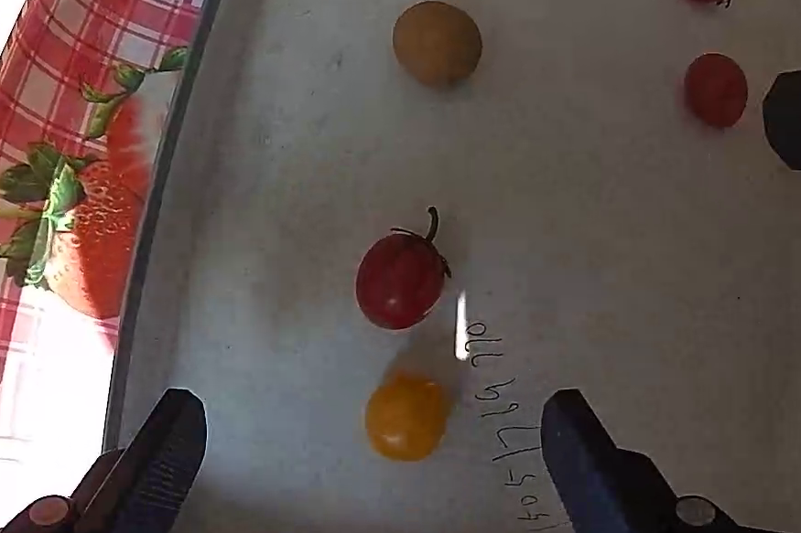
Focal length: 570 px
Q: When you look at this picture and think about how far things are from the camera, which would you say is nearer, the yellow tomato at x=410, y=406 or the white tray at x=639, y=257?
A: It's the yellow tomato.
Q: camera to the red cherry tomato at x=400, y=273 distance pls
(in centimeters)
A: Roughly 13.5 centimeters.
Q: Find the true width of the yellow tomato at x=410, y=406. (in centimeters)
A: Around 2.0 centimeters across.
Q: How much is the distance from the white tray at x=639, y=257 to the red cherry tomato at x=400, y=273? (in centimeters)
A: 7.4 centimeters or so.
